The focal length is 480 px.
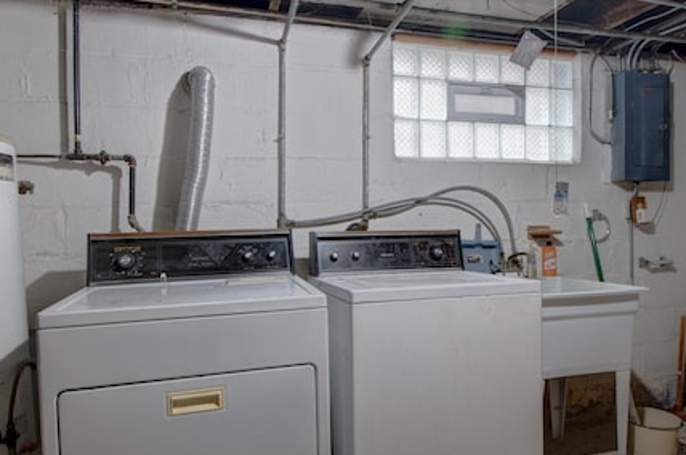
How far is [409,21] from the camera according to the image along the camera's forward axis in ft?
8.07

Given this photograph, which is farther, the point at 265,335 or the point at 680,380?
the point at 680,380

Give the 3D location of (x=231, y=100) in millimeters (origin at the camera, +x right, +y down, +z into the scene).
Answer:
(-518, -600, 2249)

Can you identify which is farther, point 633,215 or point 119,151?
point 633,215

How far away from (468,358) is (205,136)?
1.39 meters

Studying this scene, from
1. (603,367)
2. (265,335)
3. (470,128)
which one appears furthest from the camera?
(470,128)

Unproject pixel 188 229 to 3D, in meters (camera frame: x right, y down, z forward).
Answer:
(-0.63, 0.01, 2.00)

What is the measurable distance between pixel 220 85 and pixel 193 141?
1.14 feet

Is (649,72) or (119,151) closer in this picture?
(119,151)

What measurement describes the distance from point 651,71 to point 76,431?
10.8 ft

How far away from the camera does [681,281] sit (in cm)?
290

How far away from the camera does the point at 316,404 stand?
4.67 ft

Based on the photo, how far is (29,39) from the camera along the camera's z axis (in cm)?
205

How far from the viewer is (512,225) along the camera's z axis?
2590 mm

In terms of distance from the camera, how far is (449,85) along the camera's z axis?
8.40 feet

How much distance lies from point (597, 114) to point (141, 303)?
2.66 meters

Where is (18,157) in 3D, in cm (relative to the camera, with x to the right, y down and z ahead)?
(-134, -29, 204)

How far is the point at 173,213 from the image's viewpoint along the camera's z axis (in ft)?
7.15

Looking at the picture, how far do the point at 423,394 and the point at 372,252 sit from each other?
2.32 ft

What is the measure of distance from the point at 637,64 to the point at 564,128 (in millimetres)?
607

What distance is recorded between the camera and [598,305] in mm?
2026

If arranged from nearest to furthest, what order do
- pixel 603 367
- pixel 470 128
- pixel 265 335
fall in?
pixel 265 335 < pixel 603 367 < pixel 470 128

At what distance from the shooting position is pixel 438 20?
2.44 metres
